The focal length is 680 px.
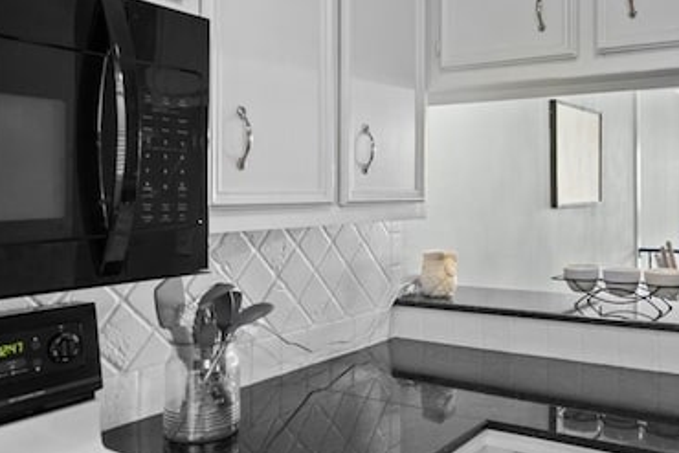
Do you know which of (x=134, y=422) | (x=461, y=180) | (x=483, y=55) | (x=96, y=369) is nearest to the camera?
(x=96, y=369)

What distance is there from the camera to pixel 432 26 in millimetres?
1954

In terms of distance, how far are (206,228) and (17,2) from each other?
418 millimetres

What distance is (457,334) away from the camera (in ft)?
6.94

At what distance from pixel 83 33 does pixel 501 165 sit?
213cm

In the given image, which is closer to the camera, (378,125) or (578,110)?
(378,125)

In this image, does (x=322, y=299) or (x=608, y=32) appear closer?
(x=608, y=32)

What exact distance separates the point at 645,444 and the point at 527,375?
1.72ft

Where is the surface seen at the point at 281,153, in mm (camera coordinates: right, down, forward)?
(-116, -153, 1441)

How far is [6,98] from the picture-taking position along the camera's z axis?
913 mm

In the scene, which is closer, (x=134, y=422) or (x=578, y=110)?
(x=134, y=422)

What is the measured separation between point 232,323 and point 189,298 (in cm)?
29

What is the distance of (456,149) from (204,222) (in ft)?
5.27

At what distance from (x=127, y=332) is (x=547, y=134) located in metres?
2.38

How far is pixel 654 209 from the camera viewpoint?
488cm

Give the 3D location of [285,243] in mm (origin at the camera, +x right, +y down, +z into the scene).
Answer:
(-138, 44, 1838)

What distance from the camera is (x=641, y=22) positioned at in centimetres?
161

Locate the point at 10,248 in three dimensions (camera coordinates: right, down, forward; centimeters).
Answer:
(-41, 3, 92)

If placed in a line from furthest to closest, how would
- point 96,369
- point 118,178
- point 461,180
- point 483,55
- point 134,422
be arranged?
point 461,180 → point 483,55 → point 134,422 → point 96,369 → point 118,178

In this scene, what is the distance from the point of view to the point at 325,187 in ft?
5.12

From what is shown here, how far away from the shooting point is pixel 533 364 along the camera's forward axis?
6.20ft

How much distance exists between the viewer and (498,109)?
2832mm

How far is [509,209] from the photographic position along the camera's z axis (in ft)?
9.46
